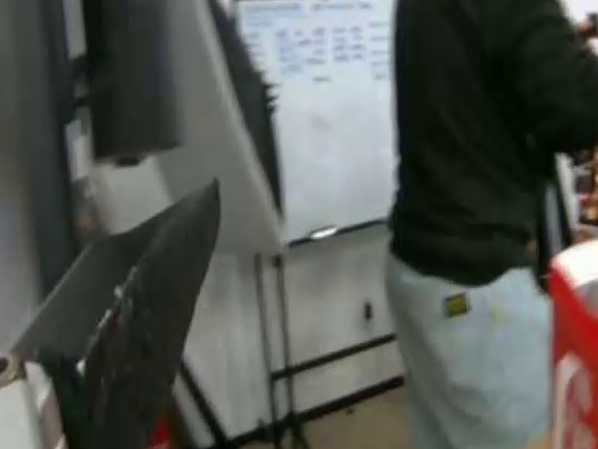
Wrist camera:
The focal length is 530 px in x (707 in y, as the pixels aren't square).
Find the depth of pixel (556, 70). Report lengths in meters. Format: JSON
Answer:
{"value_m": 0.89}
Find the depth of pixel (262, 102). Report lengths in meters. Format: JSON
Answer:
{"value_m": 1.81}
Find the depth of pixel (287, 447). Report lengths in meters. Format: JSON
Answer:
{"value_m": 2.45}
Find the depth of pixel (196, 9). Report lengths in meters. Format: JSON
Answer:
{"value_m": 1.49}
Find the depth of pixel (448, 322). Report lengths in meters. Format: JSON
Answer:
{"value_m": 1.06}
